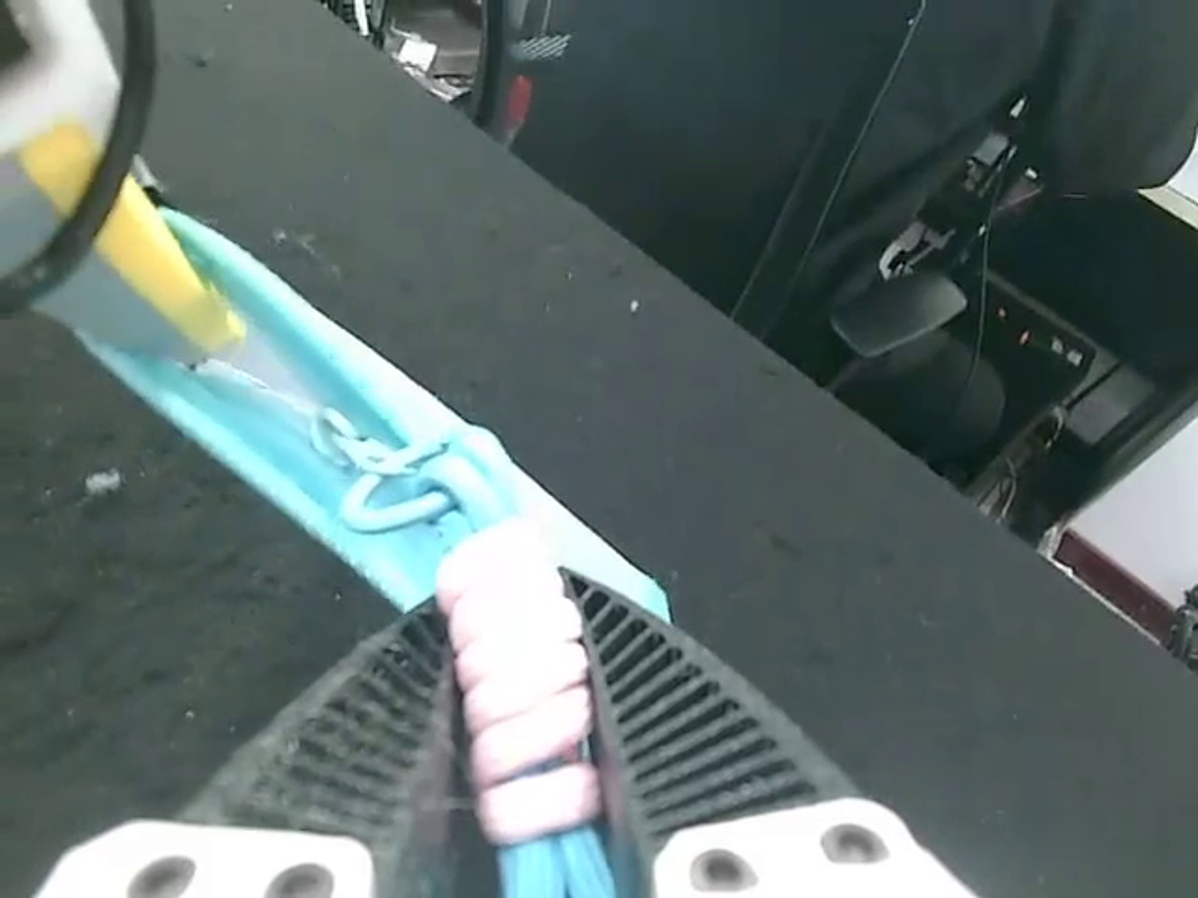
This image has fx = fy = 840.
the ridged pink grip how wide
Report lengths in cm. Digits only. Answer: 1.7
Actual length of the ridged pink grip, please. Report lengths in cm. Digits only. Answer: 4.0
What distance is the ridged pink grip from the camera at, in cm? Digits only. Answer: 10.9
